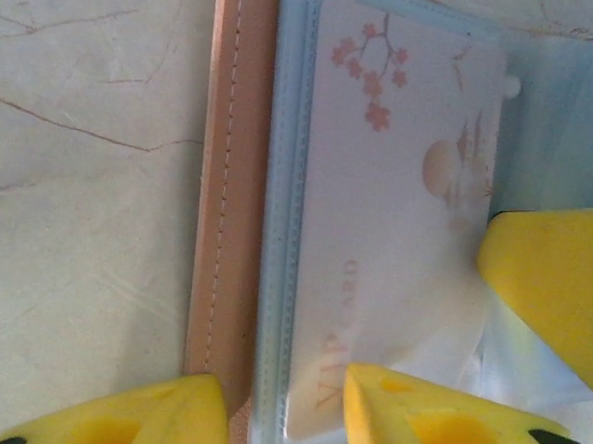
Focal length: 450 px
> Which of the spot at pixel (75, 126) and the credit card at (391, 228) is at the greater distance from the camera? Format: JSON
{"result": "credit card at (391, 228)"}
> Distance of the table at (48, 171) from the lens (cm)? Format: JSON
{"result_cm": 7.1}
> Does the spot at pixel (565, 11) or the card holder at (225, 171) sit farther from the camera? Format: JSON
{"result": "spot at pixel (565, 11)"}
